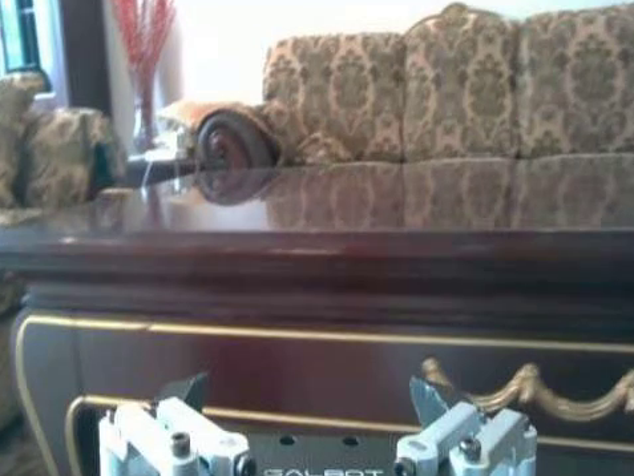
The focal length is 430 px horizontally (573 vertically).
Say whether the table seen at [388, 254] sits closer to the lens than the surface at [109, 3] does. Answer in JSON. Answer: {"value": true}
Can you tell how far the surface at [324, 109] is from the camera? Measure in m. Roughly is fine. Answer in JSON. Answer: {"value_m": 2.3}
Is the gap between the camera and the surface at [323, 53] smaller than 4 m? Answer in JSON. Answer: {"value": true}
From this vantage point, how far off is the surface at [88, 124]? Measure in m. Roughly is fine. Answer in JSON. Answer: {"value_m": 1.4}
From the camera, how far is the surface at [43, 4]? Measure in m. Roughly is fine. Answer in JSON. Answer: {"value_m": 2.4}
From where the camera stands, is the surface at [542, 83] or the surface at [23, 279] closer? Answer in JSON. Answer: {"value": "surface at [23, 279]"}
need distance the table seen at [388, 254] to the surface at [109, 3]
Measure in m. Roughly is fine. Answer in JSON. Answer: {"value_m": 2.9}
